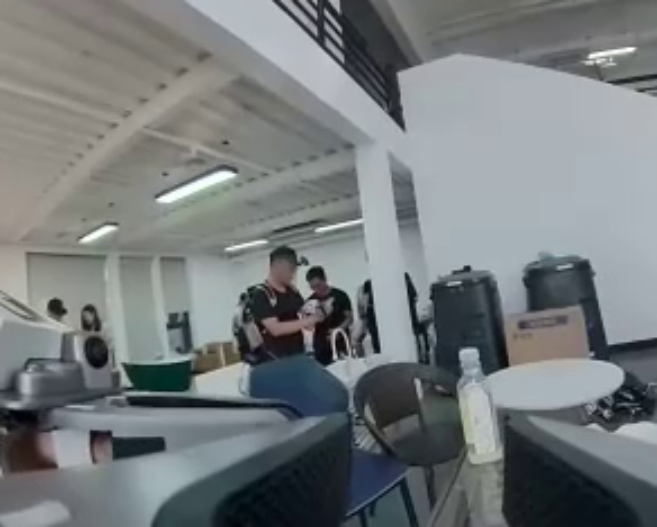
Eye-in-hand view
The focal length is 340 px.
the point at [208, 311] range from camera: 23 ft.
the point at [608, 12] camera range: 14 ft.
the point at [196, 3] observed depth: 4 ft.
